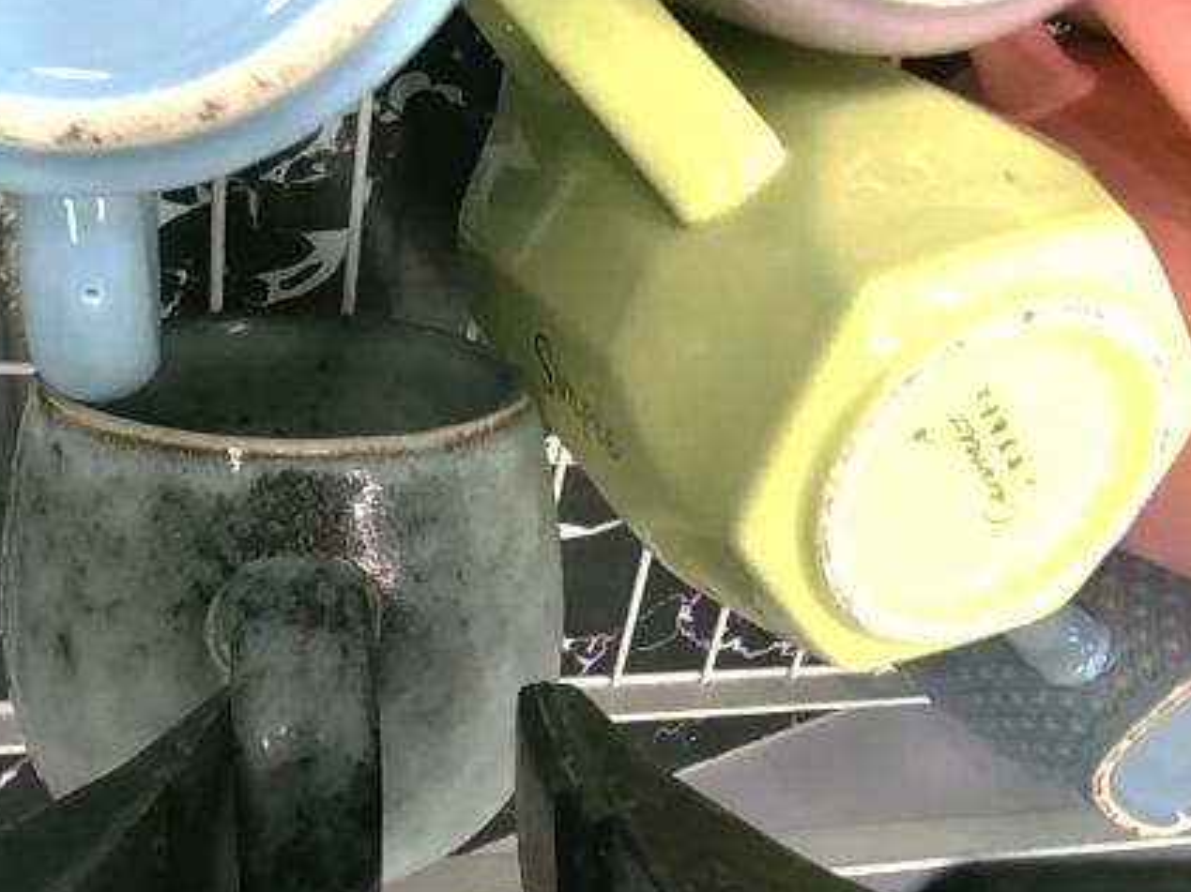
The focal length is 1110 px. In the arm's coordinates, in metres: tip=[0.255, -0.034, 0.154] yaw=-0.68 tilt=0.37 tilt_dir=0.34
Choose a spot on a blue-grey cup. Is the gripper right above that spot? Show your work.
Blue-grey cup: pixel (302, 527)
Going straight down, the gripper lands at: (385, 672)
Offset right in the picture: about -0.010 m
Offset up in the picture: about 0.022 m
Picture right, in the arm's axes = (cos(yaw), sin(yaw)) = (cos(-0.68), sin(-0.68)) = (0.778, -0.629)
Picture up, in the arm's axes = (-sin(yaw), cos(yaw)) = (0.629, 0.778)
Move = offset right * picture right + offset up * picture up = -0.010 * (0.778, -0.629) + 0.022 * (0.629, 0.778) = (0.006, 0.023) m
Target = tip + move = (0.255, -0.034) + (0.006, 0.023) = (0.261, -0.011) m
Distance to move = sqrt(0.006^2 + 0.023^2) = 0.024 m
Lined up (within 0.02 m)? 0.024 >= 0.02, so no
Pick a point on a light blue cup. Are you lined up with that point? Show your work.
Light blue cup: pixel (77, 49)
Going straight down, the gripper lands at: (385, 672)
Offset right in the picture: about -0.029 m
Offset up in the picture: about 0.080 m
Picture right, in the arm's axes = (cos(yaw), sin(yaw)) = (cos(-0.68), sin(-0.68)) = (0.778, -0.629)
Picture up, in the arm's axes = (-sin(yaw), cos(yaw)) = (0.629, 0.778)
Move = offset right * picture right + offset up * picture up = -0.029 * (0.778, -0.629) + 0.080 * (0.629, 0.778) = (0.028, 0.080) m
Target = tip + move = (0.255, -0.034) + (0.028, 0.080) = (0.283, 0.046) m
Distance to move = sqrt(0.028^2 + 0.080^2) = 0.085 m
Lined up (within 0.02 m)? 0.085 >= 0.02, so no
